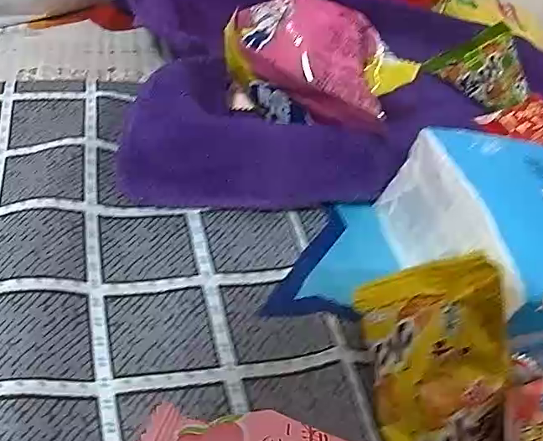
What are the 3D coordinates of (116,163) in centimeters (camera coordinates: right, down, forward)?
(-6.5, -2.6, 21.5)

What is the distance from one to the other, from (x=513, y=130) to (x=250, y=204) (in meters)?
0.20

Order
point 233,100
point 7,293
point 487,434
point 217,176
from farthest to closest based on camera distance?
1. point 233,100
2. point 217,176
3. point 7,293
4. point 487,434

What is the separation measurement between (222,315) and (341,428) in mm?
58

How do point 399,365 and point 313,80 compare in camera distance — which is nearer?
point 399,365

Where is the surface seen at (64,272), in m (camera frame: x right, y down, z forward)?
(-0.075, 0.017, 0.177)

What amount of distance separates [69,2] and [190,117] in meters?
0.21

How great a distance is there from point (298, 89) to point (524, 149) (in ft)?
0.34

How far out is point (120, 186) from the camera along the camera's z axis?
0.21 meters

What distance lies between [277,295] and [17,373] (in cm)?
9.9

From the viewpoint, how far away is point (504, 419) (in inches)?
5.58

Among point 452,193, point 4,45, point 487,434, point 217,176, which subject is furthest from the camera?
point 4,45

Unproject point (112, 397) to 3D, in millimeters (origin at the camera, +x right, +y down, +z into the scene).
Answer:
(-51, 55, 151)

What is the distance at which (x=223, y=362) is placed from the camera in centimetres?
16.9

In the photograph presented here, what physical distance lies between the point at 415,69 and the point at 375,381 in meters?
0.17

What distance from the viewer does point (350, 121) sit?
0.710 feet

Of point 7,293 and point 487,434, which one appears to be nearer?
point 487,434

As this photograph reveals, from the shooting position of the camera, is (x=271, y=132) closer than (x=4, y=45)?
Yes

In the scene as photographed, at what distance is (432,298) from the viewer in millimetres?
157

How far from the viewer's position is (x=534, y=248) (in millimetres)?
169

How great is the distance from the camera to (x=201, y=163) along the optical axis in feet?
0.68

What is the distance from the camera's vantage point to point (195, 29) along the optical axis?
0.32m

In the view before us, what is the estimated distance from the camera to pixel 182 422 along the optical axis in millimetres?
117
